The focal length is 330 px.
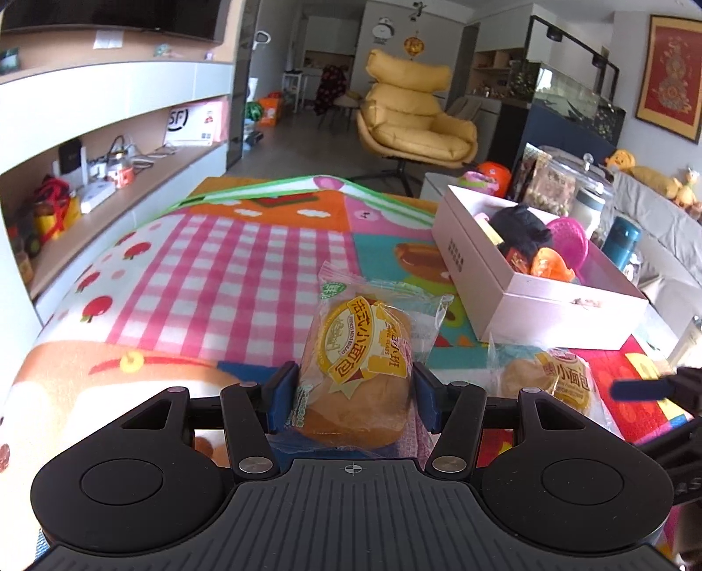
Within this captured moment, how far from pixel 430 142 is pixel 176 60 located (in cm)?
140.6

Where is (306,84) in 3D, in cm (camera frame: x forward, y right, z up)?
(454.3, -71.5, 331.7)

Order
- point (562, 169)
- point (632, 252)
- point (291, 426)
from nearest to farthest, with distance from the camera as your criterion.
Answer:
1. point (291, 426)
2. point (632, 252)
3. point (562, 169)

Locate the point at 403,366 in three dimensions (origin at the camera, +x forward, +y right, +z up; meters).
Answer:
(0.129, 0.021, -0.031)

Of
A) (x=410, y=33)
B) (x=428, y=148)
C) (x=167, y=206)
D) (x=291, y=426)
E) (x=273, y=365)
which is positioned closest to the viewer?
(x=291, y=426)

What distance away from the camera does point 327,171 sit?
92.09 inches

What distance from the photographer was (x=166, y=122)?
4.988ft

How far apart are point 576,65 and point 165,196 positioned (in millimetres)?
3758

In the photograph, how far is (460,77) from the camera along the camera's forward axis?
4155mm

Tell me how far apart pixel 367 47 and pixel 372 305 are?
5793 mm

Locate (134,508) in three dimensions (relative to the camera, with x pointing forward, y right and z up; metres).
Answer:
(0.040, -0.039, -0.040)

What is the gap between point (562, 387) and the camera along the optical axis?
0.169 meters

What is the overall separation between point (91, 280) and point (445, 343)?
32.1cm

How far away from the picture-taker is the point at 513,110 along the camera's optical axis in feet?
6.372

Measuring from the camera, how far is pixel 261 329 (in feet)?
0.737

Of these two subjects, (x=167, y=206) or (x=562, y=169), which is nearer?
(x=562, y=169)

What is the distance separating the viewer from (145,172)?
3.856 feet

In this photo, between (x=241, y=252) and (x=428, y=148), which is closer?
(x=241, y=252)

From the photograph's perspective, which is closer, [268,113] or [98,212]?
[98,212]

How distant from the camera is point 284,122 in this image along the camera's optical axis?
3780mm

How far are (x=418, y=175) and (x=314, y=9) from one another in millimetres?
4427

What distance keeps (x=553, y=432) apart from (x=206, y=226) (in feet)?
1.118

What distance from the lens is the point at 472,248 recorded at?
284mm
